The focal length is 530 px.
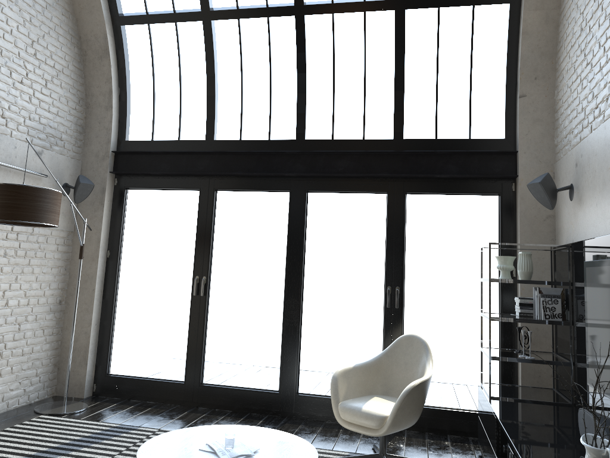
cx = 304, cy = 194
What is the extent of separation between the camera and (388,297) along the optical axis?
5.07 meters

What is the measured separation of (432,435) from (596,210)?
2522mm

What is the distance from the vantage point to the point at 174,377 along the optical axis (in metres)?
6.76

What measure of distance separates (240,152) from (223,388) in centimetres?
242

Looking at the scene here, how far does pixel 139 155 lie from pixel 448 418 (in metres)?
4.15

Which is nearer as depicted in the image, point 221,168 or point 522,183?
point 522,183

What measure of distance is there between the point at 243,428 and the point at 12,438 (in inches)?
76.1

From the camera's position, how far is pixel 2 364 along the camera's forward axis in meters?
4.83

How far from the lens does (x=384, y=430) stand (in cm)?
368

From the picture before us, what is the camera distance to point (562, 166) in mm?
4594

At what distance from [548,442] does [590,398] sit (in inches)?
30.6

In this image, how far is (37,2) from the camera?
5192mm

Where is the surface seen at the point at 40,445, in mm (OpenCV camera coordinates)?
(-2013, 1902, 4007)

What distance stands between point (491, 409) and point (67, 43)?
532cm

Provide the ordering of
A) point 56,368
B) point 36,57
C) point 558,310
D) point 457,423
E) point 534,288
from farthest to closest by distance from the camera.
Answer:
point 56,368 > point 36,57 > point 457,423 > point 534,288 > point 558,310

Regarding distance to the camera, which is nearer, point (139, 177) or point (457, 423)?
point (457, 423)

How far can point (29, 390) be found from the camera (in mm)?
5175

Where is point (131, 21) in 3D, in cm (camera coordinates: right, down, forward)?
(-190, -190, 578)

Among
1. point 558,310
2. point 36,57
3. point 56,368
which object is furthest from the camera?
point 56,368

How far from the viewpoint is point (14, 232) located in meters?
4.95

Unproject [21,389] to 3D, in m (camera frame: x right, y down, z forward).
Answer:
(-2.73, 1.87, 5.07)

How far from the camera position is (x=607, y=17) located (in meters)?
3.54

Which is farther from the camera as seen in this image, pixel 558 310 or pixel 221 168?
pixel 221 168
